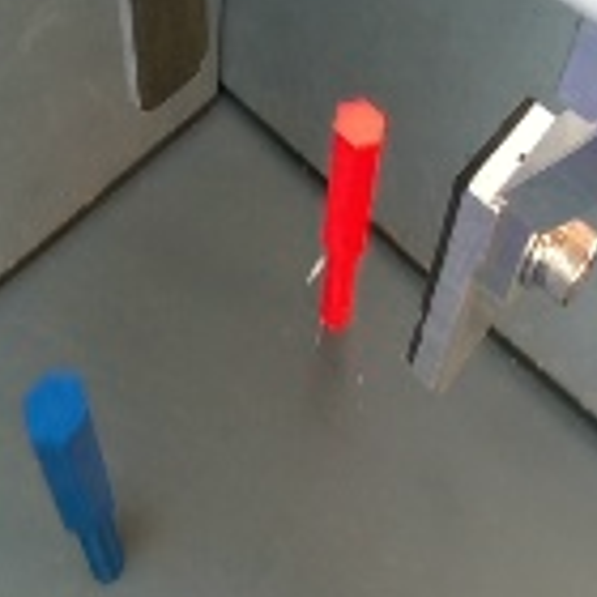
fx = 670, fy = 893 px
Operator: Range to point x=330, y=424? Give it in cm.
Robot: 33.5cm
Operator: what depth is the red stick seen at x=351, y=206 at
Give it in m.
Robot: 0.304m
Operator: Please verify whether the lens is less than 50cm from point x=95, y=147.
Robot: Yes
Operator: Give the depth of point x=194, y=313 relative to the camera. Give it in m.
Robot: 0.362m
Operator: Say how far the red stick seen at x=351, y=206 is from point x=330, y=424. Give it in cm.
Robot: 8.4cm
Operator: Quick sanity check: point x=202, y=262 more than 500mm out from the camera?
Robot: No
